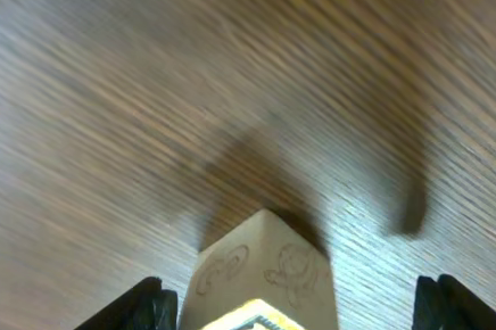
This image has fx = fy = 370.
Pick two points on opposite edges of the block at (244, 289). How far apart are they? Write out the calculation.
True span ≈ 3.9 cm
Edge pixels: (188, 289), (333, 289)
Apparent span = 333 - 188 = 145 px
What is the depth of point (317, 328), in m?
0.086
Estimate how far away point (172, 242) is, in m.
0.109
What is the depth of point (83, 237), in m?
0.110
